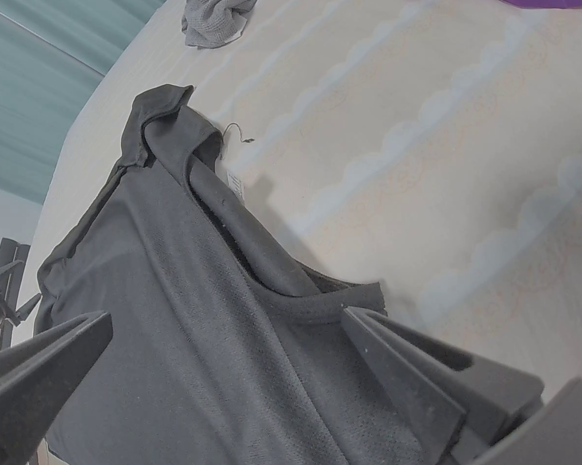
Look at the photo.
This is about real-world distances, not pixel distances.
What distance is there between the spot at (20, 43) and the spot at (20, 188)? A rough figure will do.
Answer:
~1479 mm
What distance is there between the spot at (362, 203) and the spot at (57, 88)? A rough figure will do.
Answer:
~1932 mm
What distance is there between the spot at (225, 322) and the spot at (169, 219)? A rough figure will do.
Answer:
~113 mm
